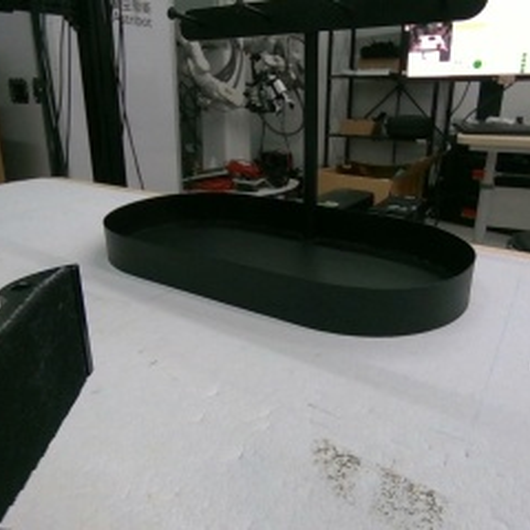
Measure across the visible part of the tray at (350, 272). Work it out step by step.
Actual size ≈ 25.3 cm
Edges: (107, 234), (469, 291)
Apparent size = √((469 − 107)² + (291 − 234)²) = 366 px
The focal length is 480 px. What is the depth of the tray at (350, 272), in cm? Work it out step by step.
Distance from the camera = focal length × actual size / apparent size = 480 × 25.3 / 366 = 33.2 cm
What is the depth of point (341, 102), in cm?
333.4
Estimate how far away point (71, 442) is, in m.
0.19
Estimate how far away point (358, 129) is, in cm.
312.7
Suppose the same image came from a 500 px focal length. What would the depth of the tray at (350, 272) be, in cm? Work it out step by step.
Distance from the camera = focal length × actual size / apparent size = 500 × 25.3 / 366 = 34.6 cm
